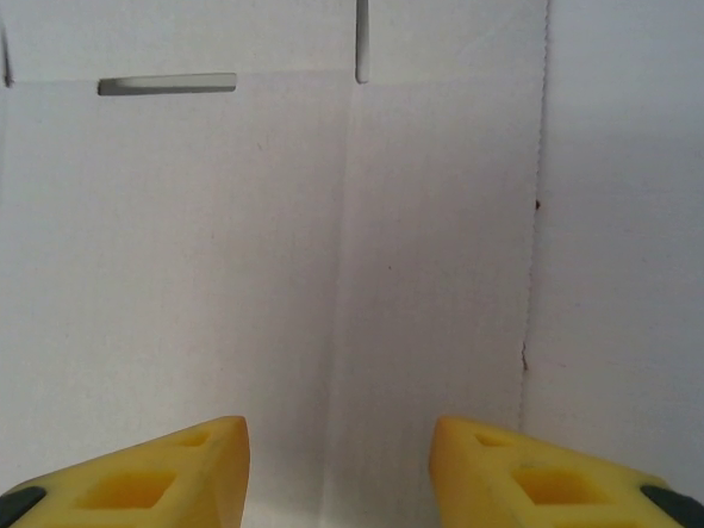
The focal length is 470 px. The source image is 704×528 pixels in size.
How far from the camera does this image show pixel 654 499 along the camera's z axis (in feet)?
0.205

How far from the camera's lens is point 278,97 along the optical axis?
10.3cm

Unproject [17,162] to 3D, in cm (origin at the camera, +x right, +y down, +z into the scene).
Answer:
(-9.5, -2.9, 12.9)

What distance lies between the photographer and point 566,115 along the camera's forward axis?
91 mm

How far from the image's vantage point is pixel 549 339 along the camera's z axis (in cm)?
9.2

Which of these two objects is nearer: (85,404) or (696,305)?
(696,305)

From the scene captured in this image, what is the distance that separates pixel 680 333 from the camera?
83mm

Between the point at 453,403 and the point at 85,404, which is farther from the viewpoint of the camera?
the point at 85,404

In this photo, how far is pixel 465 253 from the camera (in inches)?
3.56

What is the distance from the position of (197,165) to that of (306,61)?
3.5 centimetres

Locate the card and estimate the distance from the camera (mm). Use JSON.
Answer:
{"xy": [261, 247], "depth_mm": 104}

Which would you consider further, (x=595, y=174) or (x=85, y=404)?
(x=85, y=404)

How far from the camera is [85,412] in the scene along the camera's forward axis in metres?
0.118

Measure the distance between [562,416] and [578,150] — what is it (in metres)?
0.051

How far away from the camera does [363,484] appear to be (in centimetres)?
9.8

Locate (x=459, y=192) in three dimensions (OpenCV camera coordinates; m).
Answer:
(0.021, -0.014, 0.091)

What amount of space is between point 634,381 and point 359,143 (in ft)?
0.229
